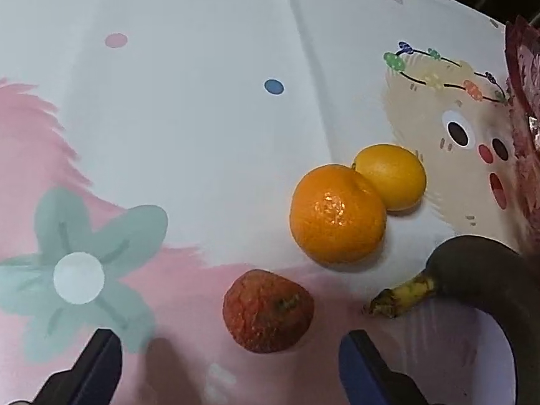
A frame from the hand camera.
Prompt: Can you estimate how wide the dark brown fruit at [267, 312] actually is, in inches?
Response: 1.3 in

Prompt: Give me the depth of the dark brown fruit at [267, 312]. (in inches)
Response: 5.1 in

